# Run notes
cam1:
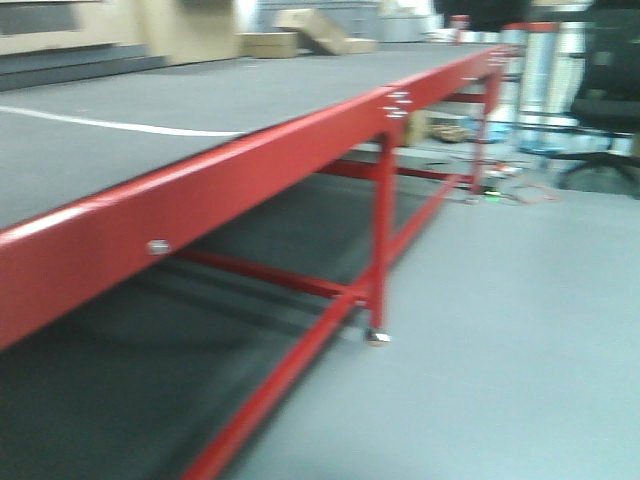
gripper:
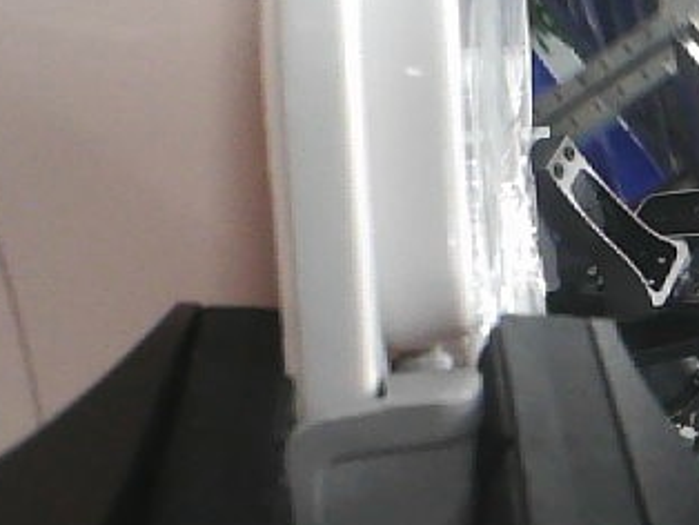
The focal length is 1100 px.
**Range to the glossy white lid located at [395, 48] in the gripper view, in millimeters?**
Approx. 103 millimeters.

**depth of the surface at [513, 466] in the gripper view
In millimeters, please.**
Approx. 88 millimeters.

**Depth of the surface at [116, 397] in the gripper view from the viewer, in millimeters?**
Approx. 95 millimeters.

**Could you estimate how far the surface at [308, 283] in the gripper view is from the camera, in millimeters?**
Approx. 101 millimeters.

